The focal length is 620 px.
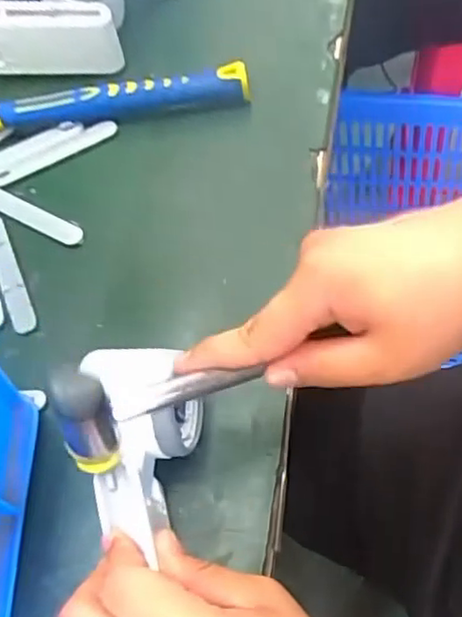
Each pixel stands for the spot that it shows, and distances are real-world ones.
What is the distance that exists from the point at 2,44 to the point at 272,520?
0.399 m

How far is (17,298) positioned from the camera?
17.76 inches

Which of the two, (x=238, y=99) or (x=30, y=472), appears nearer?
(x=30, y=472)

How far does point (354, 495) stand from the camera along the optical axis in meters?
0.546

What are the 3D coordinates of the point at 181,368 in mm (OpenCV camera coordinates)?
(-23, 33, 324)

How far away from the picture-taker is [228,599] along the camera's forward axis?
27.6 cm

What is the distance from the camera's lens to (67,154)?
52.2 cm

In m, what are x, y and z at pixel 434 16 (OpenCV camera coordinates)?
(0.281, -0.375, 0.919)

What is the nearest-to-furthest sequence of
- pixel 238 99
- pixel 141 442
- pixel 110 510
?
pixel 110 510 < pixel 141 442 < pixel 238 99

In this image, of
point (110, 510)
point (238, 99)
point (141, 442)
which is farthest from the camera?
point (238, 99)

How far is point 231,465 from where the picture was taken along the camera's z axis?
367 millimetres

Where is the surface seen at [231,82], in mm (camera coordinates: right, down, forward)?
(8, -153, 513)

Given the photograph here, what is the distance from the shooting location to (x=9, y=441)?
14.11 inches

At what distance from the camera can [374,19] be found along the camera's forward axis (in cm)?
90.6

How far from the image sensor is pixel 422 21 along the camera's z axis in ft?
3.034

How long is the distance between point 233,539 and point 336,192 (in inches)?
35.47

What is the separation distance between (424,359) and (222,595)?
14.8 cm

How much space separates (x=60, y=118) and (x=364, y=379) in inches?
12.95

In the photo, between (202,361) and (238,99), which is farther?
(238,99)

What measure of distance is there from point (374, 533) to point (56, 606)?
0.994ft

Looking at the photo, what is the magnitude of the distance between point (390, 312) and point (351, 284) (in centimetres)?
2.1

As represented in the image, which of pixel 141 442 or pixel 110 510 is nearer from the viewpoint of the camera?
pixel 110 510

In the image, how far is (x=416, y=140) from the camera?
1.037 m
